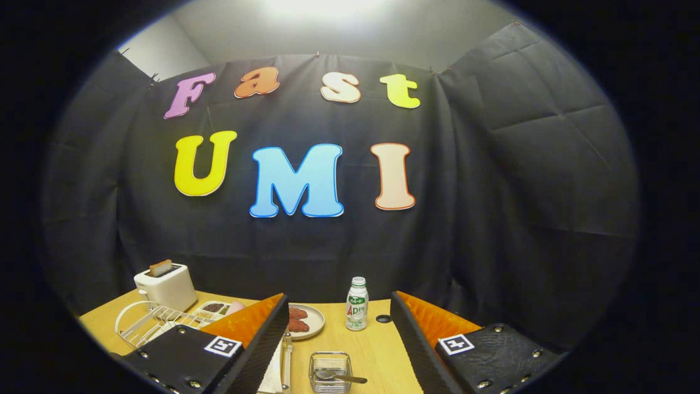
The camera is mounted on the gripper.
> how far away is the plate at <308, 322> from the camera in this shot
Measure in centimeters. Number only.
50.7
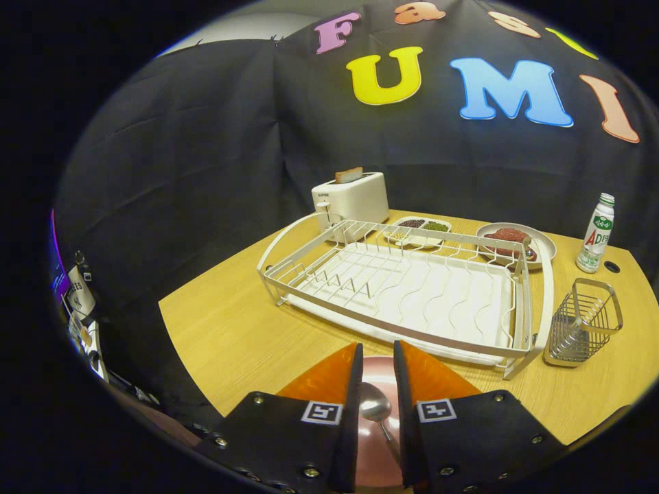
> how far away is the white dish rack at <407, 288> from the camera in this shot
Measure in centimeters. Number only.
35.5
